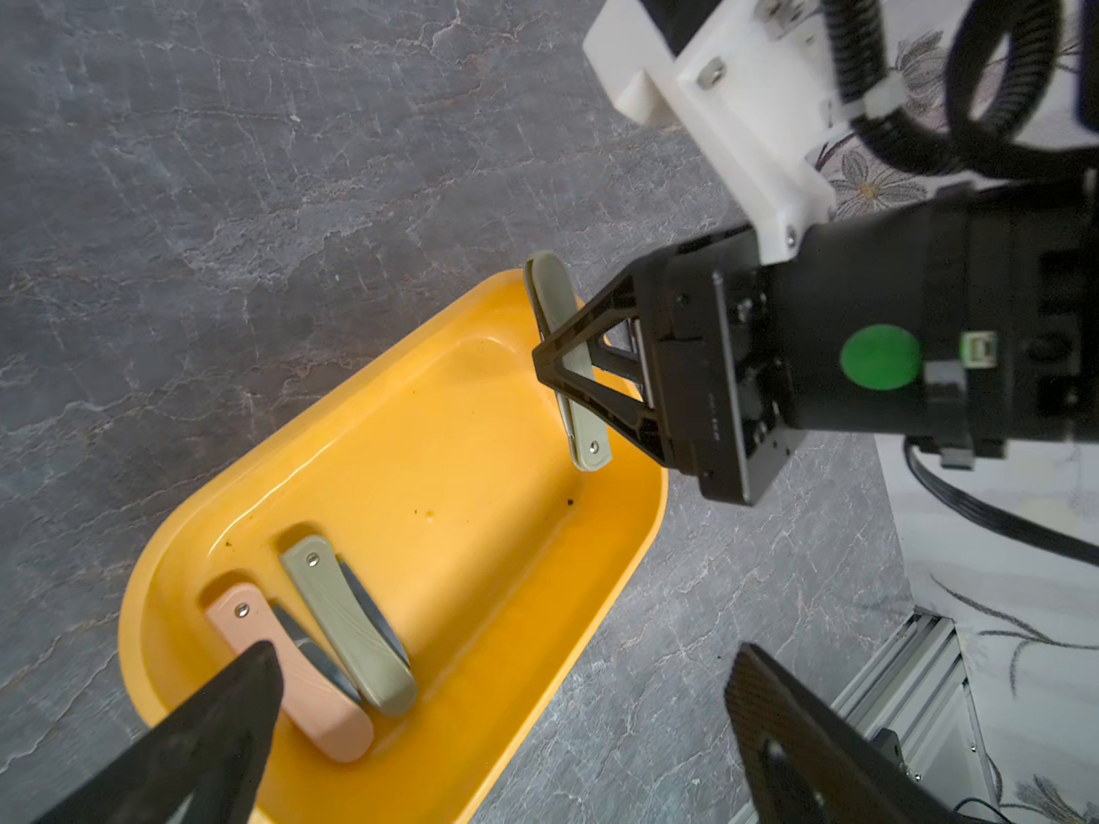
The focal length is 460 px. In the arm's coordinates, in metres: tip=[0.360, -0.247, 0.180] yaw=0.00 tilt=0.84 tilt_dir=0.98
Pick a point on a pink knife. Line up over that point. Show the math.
Pink knife: at (301, 689)
Where the gripper would land: (331, 575)
Error right in the image ≈ -0.010 m
Error up in the image ≈ -0.047 m
Image right, in the arm's axes = (cos(yaw), sin(yaw)) = (cos(0.00), sin(0.00)) = (1.000, 0.000)
Image up, in the arm's axes = (-sin(yaw), cos(yaw)) = (0.000, 1.000)
Move = error right · image right + error up · image up = -0.010 · (1.000, 0.000) + (-0.047) · (0.000, 1.000) = (-0.010, -0.047) m
Target = tip + move = (0.360, -0.247) + (-0.010, -0.047) = (0.350, -0.294) m
Distance to move = √((-0.010)² + (-0.047)²) = 0.048 m
Already lined up (within 0.02 m)? 0.048 ≥ 0.02, so no
